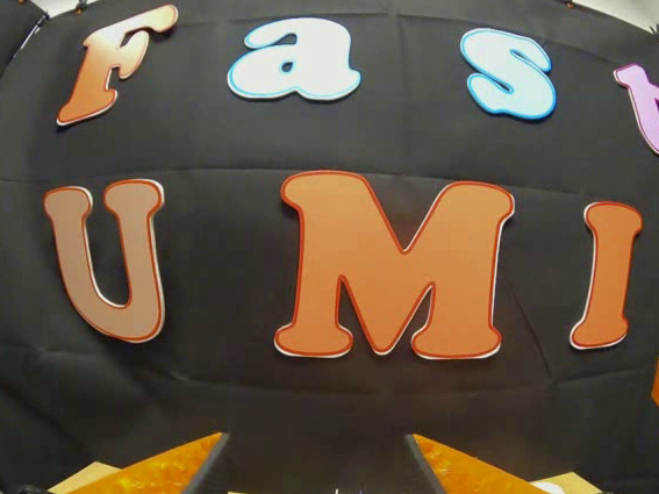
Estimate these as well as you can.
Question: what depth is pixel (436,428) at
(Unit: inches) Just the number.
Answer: 23.3

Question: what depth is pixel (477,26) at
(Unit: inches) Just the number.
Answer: 23.3

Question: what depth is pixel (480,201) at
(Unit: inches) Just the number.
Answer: 21.6

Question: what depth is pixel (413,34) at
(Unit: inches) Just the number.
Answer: 23.5

